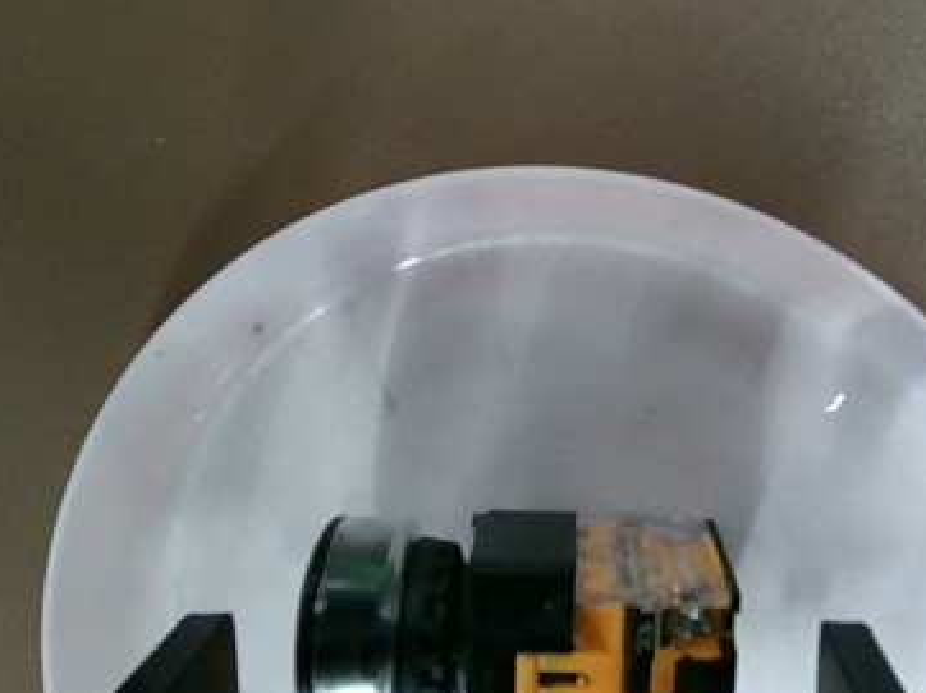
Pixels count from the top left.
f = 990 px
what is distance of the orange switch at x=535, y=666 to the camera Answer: It's about 149 millimeters away.
